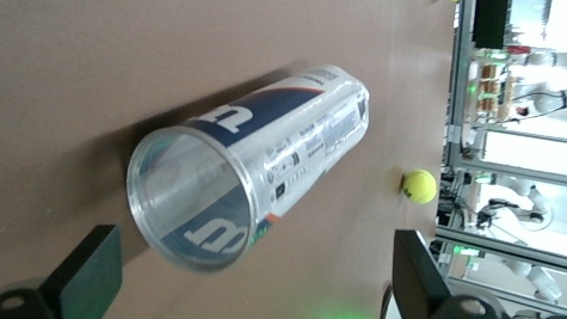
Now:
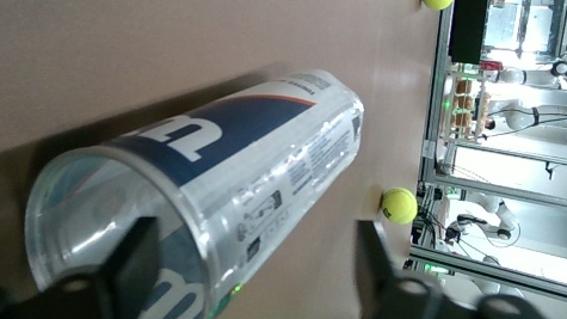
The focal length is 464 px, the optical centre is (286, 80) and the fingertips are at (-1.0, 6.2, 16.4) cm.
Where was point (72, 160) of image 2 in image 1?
[157, 139]
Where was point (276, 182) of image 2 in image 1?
[294, 147]
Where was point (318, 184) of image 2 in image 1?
[330, 153]
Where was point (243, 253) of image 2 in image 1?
[273, 192]
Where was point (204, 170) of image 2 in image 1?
[242, 137]
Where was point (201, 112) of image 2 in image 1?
[238, 102]
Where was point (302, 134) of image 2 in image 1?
[313, 114]
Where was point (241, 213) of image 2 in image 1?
[270, 165]
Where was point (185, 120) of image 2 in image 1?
[227, 107]
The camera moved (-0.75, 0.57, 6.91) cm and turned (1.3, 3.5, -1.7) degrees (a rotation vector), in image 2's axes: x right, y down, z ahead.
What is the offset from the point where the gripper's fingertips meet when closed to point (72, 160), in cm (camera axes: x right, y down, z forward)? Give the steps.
In image 1: (157, 139)
Lens distortion: small
Without the rotation = (157, 139) rotated by (-1.3, -3.5, 1.7) degrees = (124, 147)
Parallax in x = 124 - 72 = 52 px
Pixels from centre = 124 - 286 = -162 px
Depth = (focal length · move right - pixels from centre · move ahead) / parallax = (464 · (-0.75) - (-162) · 6.91) / 52 = (-348 - (-1119.42)) / 52 = 771.42 / 52 = 14.8 cm
Right of the camera = (x - centre x) · depth / focal length = (72 - 286) · 14.8 / 464 = -6.8 cm
Down from the camera = (y - centre y) · depth / focal length = (160 - 80) · 14.8 / 464 = 2.6 cm
Offset = (right, down, depth) - fingertips = (-6.8, 2.6, 14.8) - (-1.0, 6.2, 16.4) = (-5.8, -3.6, -1.6) cm
Is that point where the fingertips would close? no
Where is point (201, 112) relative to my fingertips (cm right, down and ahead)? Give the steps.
In image 1: (238, 102)
Lens distortion: small
Without the rotation = (238, 102) rotated by (-1.3, -3.5, 1.7) degrees = (208, 111)
Parallax in x = 208 - 201 = 7 px, too small to triangulate
Estimated depth ≈ 20.0 cm
Right of the camera = (x - centre x) · depth / focal length = (201 - 286) · 20.0 / 464 = -3.7 cm
Down from the camera = (y - centre y) · depth / focal length = (112 - 80) · 20.0 / 464 = 1.4 cm
Offset = (right, down, depth) - fingertips = (-3.7, 1.4, 20.0) - (-1.0, 6.2, 16.4) = (-2.7, -4.8, 3.6) cm
Is that point where the fingertips would close? no
